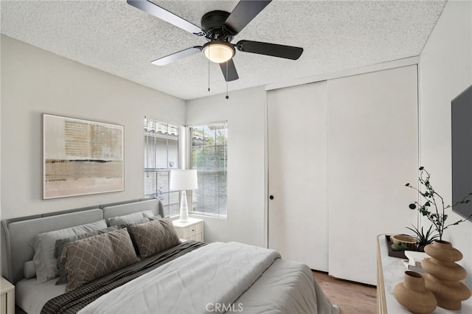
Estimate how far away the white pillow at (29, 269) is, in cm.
201.2
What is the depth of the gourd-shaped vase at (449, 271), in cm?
111.3
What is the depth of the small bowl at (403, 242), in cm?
181.8
